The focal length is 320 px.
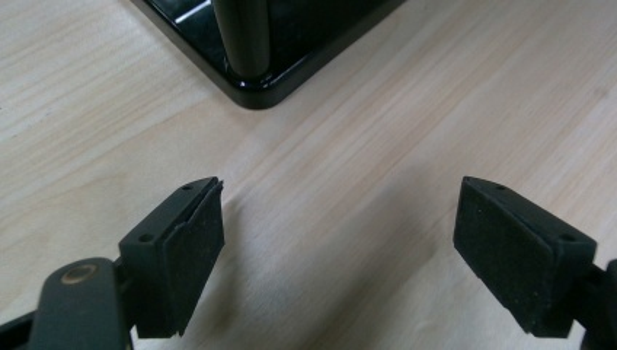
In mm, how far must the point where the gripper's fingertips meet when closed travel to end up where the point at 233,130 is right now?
46

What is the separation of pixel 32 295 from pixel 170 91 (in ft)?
0.267

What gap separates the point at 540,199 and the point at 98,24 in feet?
0.626

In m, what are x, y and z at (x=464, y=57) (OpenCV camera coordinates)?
(0.068, -0.052, 0.138)

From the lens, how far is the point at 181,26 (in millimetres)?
121

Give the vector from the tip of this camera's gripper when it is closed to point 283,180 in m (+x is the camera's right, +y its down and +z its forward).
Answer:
(-0.019, -0.006, 0.001)

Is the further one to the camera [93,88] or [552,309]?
[93,88]

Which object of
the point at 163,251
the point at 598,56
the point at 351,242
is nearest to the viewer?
the point at 163,251

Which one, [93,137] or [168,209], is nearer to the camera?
[168,209]

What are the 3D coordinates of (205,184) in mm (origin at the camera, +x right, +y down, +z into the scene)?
(-28, 2, 85)

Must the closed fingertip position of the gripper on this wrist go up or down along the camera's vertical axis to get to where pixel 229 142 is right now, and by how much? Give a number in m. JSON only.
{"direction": "up", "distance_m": 0.020}

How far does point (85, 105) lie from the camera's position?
11.9 cm

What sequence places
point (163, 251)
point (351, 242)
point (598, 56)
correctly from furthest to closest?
point (598, 56) → point (351, 242) → point (163, 251)

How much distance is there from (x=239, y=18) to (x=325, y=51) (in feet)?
0.137

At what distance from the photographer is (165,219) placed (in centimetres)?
6.7

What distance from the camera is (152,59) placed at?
128 mm

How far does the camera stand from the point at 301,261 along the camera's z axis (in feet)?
0.348

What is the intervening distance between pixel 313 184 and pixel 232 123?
39 millimetres

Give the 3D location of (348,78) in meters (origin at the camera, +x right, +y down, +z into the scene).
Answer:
(0.016, -0.040, 0.131)

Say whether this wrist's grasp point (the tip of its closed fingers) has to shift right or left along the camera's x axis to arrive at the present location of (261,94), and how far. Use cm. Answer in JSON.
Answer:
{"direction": "left", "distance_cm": 2.7}

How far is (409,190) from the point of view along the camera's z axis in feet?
0.382

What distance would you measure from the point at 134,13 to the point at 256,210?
10.2 centimetres

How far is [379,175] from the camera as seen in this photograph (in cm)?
11.7

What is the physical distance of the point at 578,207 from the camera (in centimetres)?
11.8

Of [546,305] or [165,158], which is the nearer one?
[546,305]

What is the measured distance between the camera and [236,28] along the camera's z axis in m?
0.096
